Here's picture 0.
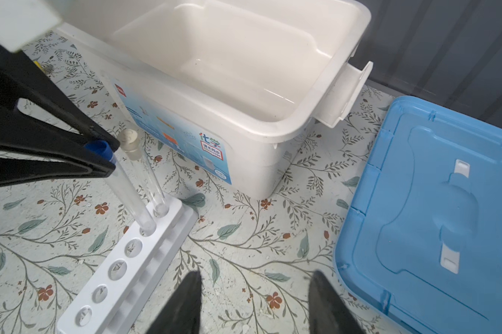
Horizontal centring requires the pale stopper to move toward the right.
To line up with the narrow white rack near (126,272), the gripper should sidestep left.
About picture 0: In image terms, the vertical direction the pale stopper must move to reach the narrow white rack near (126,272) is down.
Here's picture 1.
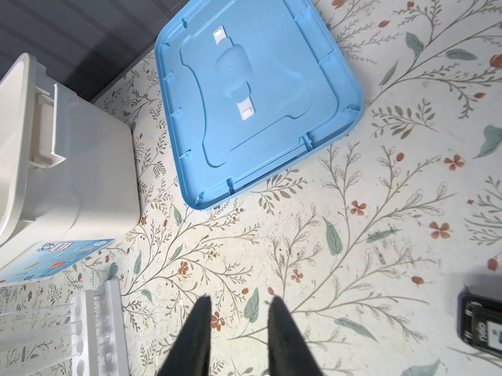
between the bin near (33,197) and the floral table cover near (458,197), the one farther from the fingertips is the bin.
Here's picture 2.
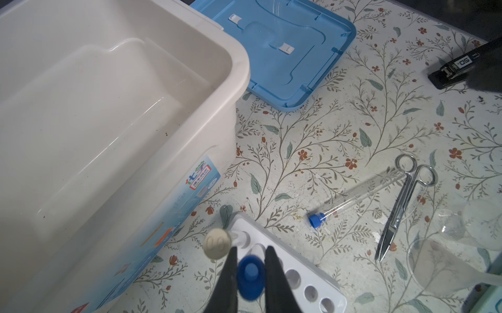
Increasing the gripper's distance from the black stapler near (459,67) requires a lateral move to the left.
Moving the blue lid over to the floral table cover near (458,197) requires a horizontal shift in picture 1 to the right.
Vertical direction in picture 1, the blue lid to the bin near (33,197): down.
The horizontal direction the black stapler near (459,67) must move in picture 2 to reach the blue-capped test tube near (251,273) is left.
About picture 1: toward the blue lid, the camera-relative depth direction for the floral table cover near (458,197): farther
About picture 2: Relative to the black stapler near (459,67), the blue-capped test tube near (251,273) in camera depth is closer.
